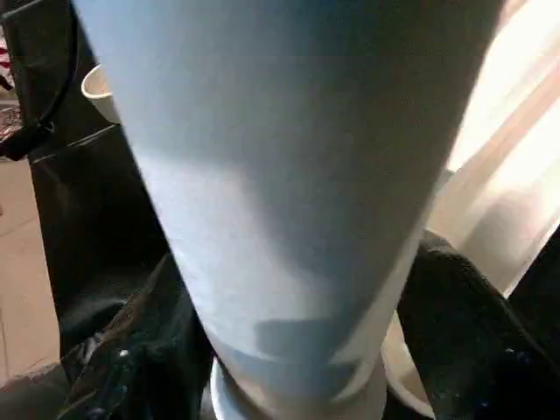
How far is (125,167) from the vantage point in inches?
11.40

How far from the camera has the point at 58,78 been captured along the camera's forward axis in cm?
38.0

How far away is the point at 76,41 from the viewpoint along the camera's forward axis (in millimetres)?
419

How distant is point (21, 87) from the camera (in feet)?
1.250

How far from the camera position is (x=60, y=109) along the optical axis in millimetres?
353

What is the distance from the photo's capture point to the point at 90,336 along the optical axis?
22.1 centimetres

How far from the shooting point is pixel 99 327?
22.4 centimetres

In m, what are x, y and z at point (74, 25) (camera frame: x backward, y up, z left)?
(-0.436, 0.239, 0.262)

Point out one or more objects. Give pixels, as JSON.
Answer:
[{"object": "tube", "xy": [289, 174]}]

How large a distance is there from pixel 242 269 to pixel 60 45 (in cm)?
49.4

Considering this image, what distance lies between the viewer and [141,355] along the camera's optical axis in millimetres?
60

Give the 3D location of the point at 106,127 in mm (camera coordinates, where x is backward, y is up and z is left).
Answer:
(-324, 81, 164)
